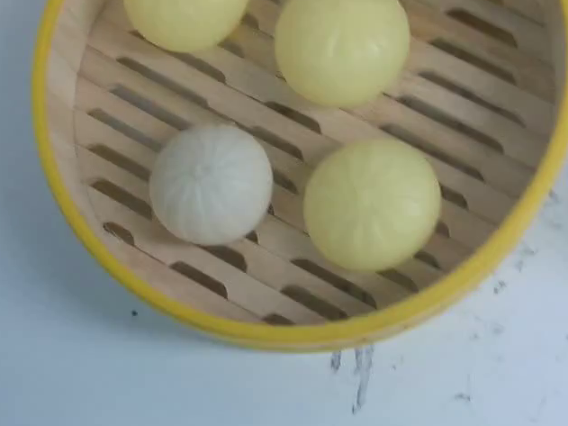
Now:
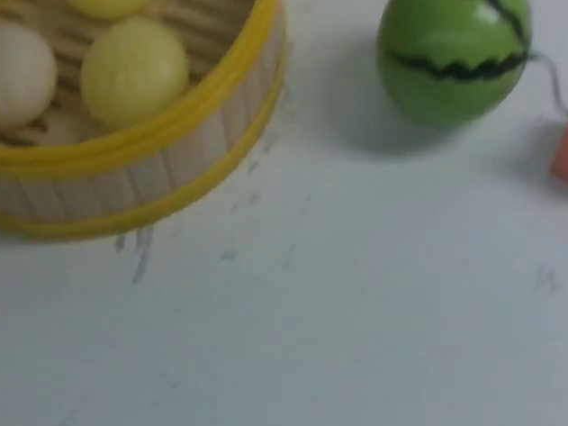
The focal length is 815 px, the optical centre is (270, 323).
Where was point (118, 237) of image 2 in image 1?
[333, 354]
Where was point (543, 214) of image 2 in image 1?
out of view
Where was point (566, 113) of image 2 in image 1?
out of view
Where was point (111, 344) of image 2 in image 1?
out of view
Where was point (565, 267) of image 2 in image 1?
out of view
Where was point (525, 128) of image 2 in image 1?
out of view
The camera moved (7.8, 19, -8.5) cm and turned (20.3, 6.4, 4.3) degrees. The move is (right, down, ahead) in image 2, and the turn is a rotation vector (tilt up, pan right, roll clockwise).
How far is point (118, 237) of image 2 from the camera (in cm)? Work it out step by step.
In image 1: (333, 354)
Lens distortion: small
Without the rotation = (333, 354) rotated by (-20.3, -6.4, -4.3) degrees = (256, 658)
Parallax in y = 658 − 237 = 421 px
Pixels from centre = 658 − 323 = 335 px
Depth = (focal length × move down − pixels from centre × move ahead) / parallax = (815 × 19 − 335 × (-8.5)) / 421 = (15485 − (-2847.5)) / 421 = 18332.5 / 421 = 43.5 cm
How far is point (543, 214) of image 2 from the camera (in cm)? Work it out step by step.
In image 1: out of view, so can't triangulate
Depth by eye ≈ 42.0 cm
